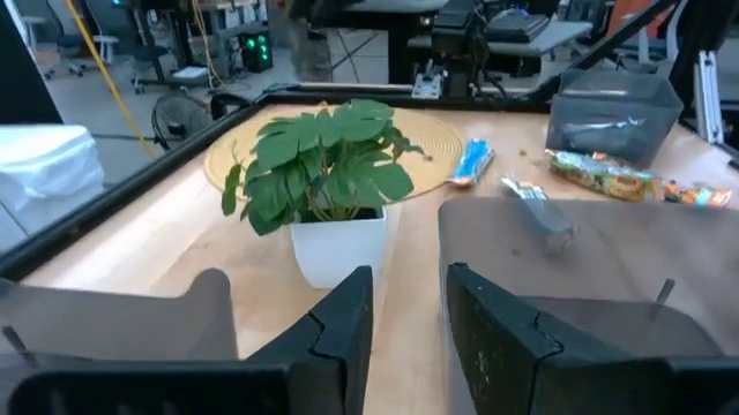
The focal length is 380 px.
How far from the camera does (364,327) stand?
80 mm

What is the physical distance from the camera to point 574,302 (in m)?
0.278

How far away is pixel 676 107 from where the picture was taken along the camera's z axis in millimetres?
444

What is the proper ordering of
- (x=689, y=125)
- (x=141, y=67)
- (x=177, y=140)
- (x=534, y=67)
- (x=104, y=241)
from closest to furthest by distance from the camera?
(x=104, y=241) < (x=689, y=125) < (x=534, y=67) < (x=177, y=140) < (x=141, y=67)

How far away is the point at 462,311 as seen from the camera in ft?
0.296

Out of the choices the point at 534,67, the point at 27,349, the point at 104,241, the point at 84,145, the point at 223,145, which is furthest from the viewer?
the point at 84,145

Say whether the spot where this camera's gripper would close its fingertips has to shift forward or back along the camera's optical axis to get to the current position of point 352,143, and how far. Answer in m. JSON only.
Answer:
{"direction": "forward", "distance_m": 0.120}

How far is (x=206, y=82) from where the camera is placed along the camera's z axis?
3.995m

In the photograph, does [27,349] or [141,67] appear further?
[141,67]

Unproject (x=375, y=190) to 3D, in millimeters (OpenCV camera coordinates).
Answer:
(2, -12, 221)

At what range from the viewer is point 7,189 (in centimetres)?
115.2

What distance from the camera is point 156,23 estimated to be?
379.9 centimetres

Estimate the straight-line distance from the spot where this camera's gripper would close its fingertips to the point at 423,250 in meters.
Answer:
0.229

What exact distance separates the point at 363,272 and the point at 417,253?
0.237 meters

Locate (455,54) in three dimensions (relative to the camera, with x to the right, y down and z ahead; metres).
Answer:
(0.144, -0.273, 0.648)

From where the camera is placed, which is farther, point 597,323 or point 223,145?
point 223,145

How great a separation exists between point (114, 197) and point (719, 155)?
0.752m

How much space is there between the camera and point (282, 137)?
22.0cm

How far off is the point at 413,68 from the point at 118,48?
3.964m

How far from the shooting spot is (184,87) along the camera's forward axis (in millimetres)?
3964

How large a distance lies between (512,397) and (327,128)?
0.190m

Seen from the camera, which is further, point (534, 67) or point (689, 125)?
point (534, 67)

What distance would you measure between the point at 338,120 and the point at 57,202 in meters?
1.435

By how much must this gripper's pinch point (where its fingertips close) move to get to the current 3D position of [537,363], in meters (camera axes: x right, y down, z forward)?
(0.016, 0.005, -0.052)

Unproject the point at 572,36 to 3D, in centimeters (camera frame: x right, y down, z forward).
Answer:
(56.1, -49.2, 104.1)

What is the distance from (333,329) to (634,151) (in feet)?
1.695

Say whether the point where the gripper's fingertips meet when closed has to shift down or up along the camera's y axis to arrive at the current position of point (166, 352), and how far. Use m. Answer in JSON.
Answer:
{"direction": "down", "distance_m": 0.069}
